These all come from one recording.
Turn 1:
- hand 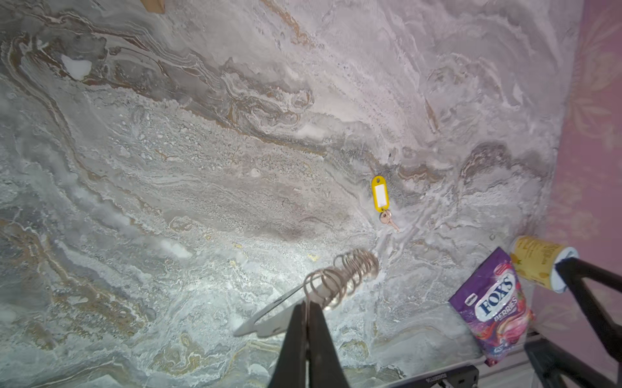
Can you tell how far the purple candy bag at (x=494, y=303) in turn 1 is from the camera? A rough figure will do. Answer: 37 centimeters
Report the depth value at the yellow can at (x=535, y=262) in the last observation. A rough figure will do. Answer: 37 centimeters
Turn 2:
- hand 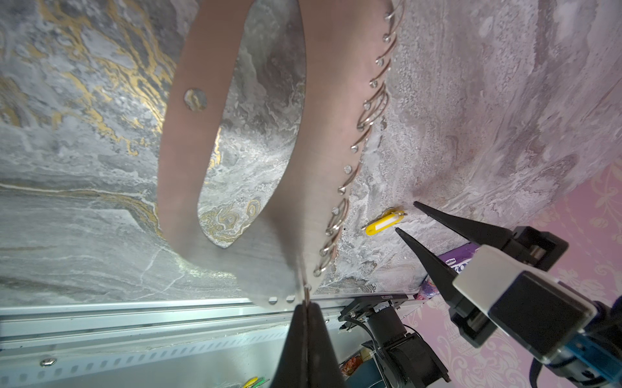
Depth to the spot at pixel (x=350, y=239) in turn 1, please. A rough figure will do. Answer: 30 centimeters
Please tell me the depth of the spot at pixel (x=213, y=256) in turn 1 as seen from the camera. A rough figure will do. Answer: 25 centimeters
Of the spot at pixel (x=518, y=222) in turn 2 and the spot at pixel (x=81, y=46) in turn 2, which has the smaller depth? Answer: The spot at pixel (x=81, y=46) in turn 2
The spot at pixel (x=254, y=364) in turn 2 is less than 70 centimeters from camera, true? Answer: Yep
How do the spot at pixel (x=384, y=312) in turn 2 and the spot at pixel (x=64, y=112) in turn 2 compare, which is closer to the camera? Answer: The spot at pixel (x=64, y=112) in turn 2
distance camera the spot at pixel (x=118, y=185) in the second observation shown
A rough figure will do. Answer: 12 centimeters
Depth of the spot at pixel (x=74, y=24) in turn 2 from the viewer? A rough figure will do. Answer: 8 centimeters
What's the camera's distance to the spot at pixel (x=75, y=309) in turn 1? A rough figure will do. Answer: 21 centimeters
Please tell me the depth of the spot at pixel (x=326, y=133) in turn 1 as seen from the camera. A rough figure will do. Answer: 27 centimeters
